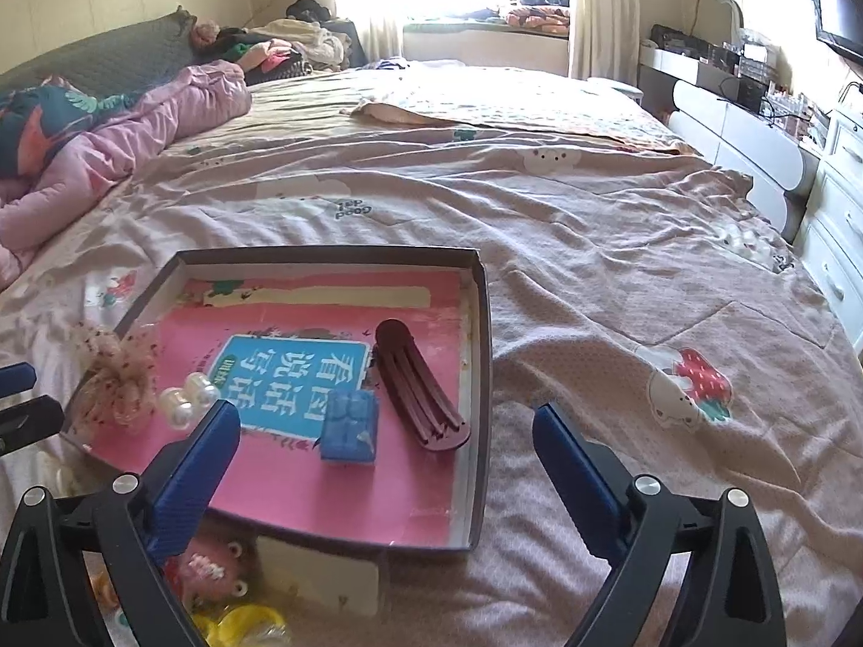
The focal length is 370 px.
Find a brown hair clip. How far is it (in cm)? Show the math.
Position in the image: (421, 402)
Endpoints: (392, 402), (433, 376)
Apparent size = √((433 - 392)² + (402 - 376)²) = 49 px
Physical size ≈ 3.2 cm
Distance = focal length × physical size / apparent size = 370 × 3.2 / 49 = 24.2 cm
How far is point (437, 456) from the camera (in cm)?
20.9
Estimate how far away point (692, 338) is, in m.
0.231
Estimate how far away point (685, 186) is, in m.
0.417
